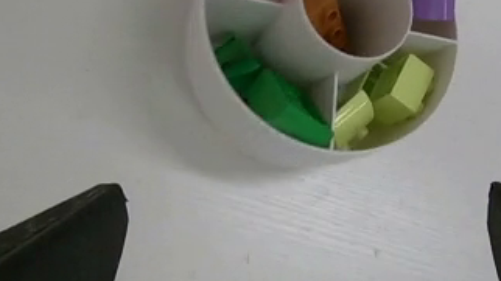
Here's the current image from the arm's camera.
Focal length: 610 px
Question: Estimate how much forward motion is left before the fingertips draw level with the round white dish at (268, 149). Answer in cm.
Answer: 12.1cm from the fingertips.

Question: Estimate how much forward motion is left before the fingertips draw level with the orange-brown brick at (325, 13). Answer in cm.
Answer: 17.9cm from the fingertips.

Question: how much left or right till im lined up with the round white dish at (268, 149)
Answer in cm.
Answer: From here, 2.6cm to the left.

